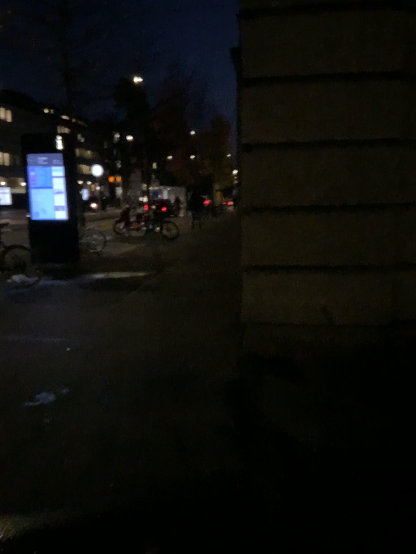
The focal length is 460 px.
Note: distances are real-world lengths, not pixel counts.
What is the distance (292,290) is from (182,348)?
3.84 ft

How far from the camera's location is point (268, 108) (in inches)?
148

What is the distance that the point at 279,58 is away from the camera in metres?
3.66

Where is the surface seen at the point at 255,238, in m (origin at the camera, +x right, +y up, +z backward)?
(0.41, 0.28, -3.91)

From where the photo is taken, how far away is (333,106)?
3.67 metres

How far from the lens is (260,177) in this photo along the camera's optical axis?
384cm

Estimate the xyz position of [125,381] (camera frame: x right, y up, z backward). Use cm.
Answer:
(-62, -84, -354)

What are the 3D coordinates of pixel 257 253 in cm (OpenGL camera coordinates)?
(43, 15, -394)

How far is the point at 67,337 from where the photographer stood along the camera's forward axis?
460 cm

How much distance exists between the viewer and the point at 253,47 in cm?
367

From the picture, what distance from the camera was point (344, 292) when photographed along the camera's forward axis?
3926 millimetres

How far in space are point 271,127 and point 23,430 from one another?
285 centimetres

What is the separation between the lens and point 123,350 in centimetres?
423

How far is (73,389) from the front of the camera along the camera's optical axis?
3.37 m
